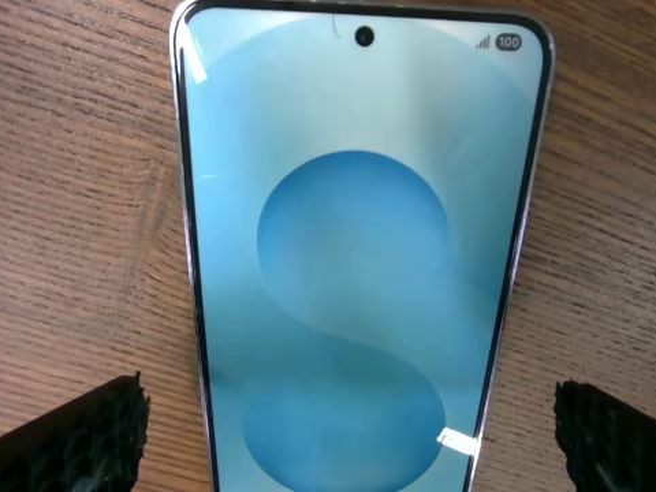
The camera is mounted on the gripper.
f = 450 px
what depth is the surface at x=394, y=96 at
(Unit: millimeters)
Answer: 85 millimeters
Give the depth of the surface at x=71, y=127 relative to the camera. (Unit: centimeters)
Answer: 10.0 centimeters
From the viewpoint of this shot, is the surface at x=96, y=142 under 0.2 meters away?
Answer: yes
